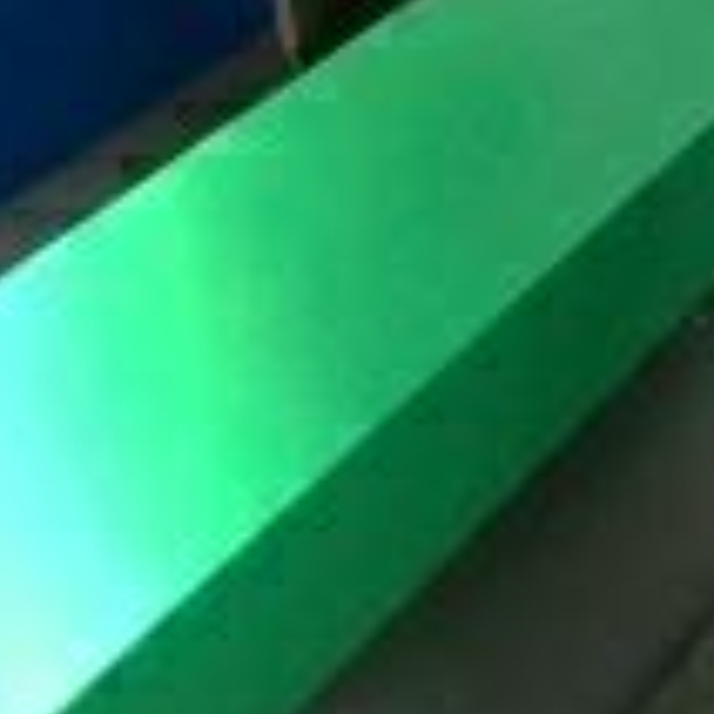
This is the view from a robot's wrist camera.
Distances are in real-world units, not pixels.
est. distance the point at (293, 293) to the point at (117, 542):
29 mm.
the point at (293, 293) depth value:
119 mm.
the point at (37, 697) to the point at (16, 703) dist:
2 mm.
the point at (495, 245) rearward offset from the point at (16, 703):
26 mm.
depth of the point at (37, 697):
96 mm.
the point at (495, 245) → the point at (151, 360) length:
40 mm.
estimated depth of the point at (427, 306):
118 mm.
